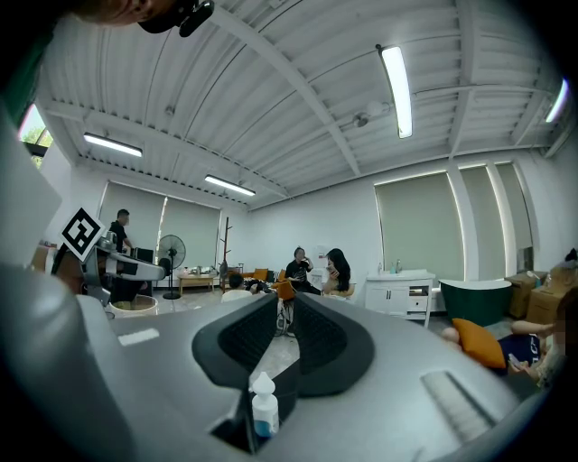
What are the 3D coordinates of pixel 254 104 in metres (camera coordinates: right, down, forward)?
(-0.375, -1.471, 1.299)

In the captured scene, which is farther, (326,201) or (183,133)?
(326,201)

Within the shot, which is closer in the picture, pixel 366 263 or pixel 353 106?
pixel 353 106

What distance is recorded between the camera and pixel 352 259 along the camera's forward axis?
248.6 centimetres

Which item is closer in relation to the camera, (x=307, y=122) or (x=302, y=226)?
(x=307, y=122)

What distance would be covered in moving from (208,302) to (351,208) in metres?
3.57

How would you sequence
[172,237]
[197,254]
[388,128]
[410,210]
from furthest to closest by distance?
[197,254], [172,237], [410,210], [388,128]

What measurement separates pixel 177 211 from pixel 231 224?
66.40 inches

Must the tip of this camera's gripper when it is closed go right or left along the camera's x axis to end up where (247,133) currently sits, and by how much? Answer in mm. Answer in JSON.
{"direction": "left", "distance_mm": 561}

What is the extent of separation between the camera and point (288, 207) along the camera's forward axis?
3729mm

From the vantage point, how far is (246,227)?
464.8 cm

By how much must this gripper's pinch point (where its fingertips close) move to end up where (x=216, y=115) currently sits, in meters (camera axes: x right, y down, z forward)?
(-0.899, -1.516, 1.278)

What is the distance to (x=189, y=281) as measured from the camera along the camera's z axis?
282.3cm

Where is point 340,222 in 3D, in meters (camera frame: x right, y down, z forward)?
(1.145, -0.088, 2.768)

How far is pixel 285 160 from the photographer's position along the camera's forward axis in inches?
94.22

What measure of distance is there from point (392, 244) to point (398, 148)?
1.70m

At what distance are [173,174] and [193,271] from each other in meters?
2.61

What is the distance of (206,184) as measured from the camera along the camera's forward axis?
3.27 m

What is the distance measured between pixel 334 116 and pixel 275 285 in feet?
9.91

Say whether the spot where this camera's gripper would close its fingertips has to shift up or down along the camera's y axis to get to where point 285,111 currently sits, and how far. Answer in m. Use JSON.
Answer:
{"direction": "up", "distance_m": 1.493}

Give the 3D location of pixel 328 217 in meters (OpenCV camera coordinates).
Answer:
(0.945, -0.193, 2.953)

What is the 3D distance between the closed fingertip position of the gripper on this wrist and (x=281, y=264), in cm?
358.1

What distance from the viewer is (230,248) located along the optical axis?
4.19 meters

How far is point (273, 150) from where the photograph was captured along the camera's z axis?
2132mm

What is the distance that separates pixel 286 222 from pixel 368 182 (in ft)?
7.25

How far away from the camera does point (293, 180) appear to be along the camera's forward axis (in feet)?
10.12

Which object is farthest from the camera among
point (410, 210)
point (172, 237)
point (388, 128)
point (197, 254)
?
point (197, 254)
